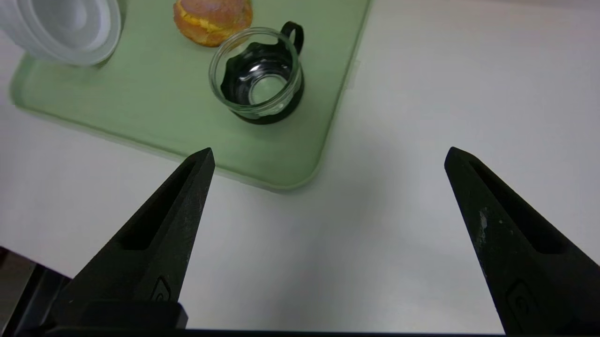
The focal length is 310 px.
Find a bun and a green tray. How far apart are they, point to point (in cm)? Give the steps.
Bun: pixel (209, 19), depth: about 28.6 cm
Green tray: pixel (140, 97), depth: about 32.6 cm
Offset in the image plane: about 10.8 cm
Depth offset = 32.6 - 28.6 = 4.0 cm
Distance = sqrt(offset in the image plane^2 + depth offset^2) = sqrt(10.8^2 + 4.0^2) = 11.5 cm
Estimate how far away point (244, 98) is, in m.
0.291
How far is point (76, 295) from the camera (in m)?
0.061
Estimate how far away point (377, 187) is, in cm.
26.2
